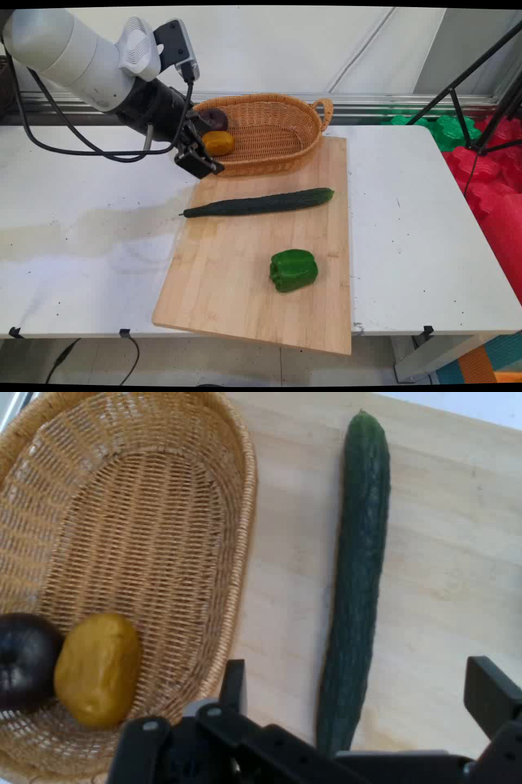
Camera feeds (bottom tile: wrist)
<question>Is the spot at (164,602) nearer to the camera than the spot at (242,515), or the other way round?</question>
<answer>the spot at (242,515)</answer>
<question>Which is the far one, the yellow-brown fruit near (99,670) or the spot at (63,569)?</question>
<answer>the spot at (63,569)</answer>
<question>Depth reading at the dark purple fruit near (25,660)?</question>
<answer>39.3 cm</answer>
